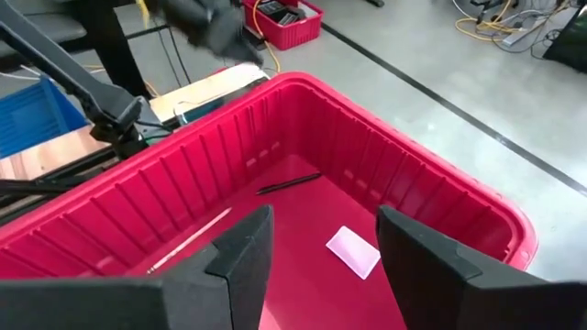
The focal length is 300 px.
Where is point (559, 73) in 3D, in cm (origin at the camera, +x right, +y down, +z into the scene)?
(204.8, -71.8, 230.9)

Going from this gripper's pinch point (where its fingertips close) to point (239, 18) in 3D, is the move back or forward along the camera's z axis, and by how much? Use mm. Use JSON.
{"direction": "forward", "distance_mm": 247}

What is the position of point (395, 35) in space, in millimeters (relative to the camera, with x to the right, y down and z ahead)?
(835, -1125, 2556)

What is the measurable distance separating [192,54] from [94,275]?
7.028ft

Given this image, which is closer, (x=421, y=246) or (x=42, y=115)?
(x=421, y=246)

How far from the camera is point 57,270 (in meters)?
0.39

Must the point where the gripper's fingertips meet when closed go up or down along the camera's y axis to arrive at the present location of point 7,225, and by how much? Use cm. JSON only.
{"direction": "down", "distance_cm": 5.1}

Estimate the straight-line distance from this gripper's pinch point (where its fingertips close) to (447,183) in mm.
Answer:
359

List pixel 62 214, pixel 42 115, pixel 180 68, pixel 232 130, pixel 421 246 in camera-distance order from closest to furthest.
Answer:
pixel 421 246 → pixel 62 214 → pixel 232 130 → pixel 42 115 → pixel 180 68

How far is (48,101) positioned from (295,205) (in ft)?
3.53

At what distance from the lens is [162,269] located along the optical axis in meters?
0.50

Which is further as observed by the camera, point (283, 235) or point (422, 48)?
point (422, 48)

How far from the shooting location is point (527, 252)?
32.5 cm

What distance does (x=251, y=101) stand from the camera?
49.9cm

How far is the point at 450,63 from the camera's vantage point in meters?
2.34

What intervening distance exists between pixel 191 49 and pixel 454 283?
2560mm

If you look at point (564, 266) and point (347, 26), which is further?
point (347, 26)

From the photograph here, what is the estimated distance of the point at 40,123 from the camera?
100.1 centimetres

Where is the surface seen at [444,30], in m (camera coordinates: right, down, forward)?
(1.307, -1.212, 2.652)

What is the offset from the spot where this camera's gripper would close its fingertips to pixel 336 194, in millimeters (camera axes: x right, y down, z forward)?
(65, 42, 499)

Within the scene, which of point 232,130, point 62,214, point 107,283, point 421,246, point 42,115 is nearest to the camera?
point 107,283

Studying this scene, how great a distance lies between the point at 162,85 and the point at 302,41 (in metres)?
1.11

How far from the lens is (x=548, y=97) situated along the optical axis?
212.7cm

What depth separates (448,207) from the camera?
43.2 cm

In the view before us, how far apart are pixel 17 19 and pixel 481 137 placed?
2.11 m

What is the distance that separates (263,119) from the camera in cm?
53.9

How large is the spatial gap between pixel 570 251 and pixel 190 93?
180.5 cm
